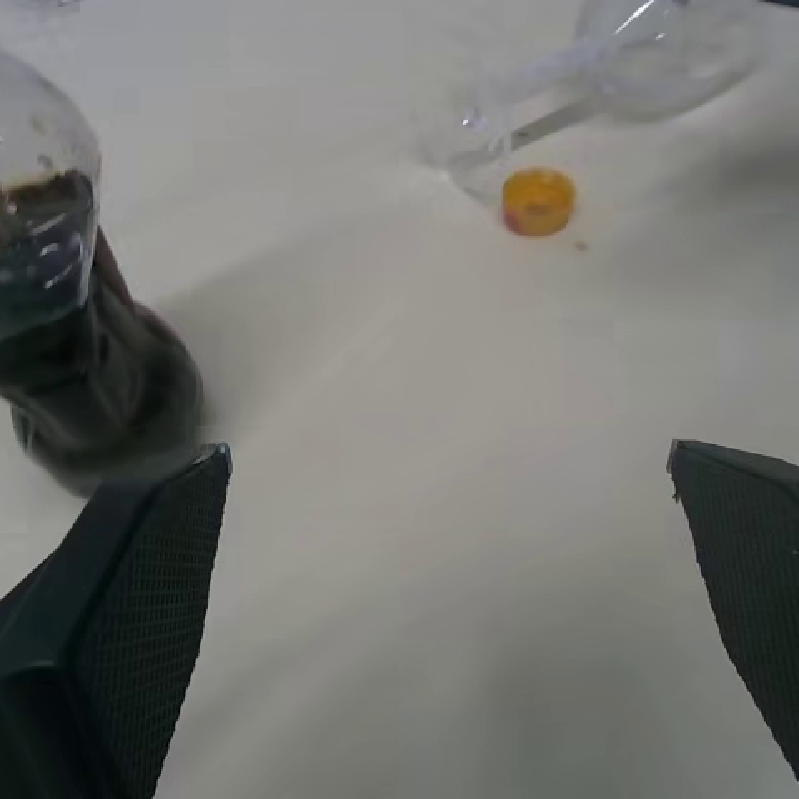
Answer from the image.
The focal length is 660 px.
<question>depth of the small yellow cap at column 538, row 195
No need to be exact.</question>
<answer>10 inches</answer>
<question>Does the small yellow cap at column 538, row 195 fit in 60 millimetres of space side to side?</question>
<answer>Yep</answer>
